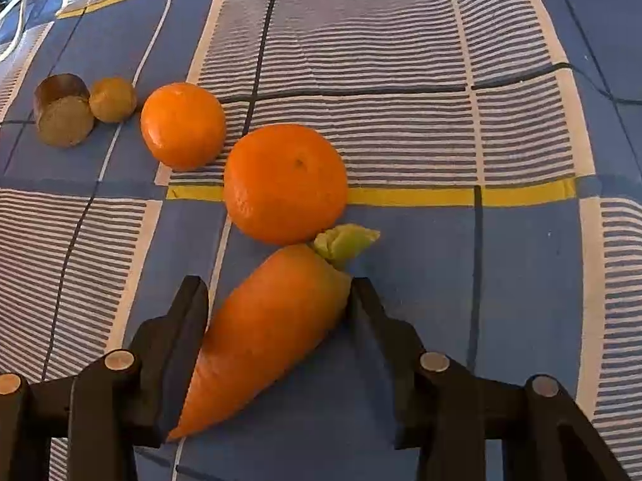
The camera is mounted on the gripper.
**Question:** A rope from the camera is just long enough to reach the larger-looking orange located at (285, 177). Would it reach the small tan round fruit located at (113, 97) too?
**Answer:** No.

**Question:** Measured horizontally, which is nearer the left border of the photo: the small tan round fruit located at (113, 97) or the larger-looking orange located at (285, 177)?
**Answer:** The small tan round fruit.

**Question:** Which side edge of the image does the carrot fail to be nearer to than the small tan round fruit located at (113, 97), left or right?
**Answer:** Left.

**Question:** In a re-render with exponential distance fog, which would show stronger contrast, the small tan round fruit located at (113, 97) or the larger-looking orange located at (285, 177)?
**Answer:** The larger-looking orange.

